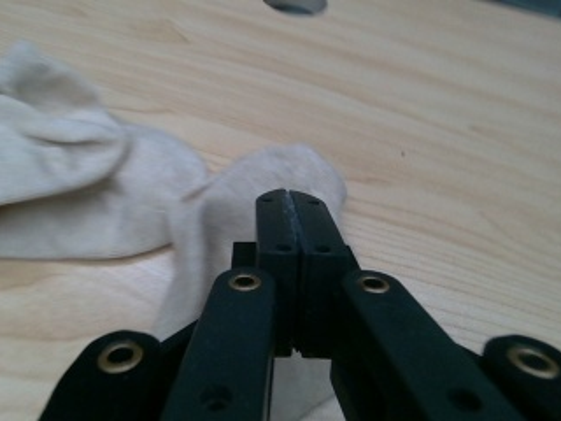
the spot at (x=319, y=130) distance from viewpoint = 198 mm
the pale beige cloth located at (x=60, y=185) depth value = 126 mm
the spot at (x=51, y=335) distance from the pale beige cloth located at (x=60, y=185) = 51 mm
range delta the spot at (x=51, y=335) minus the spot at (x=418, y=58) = -132 mm
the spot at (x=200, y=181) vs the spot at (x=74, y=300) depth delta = 32 mm
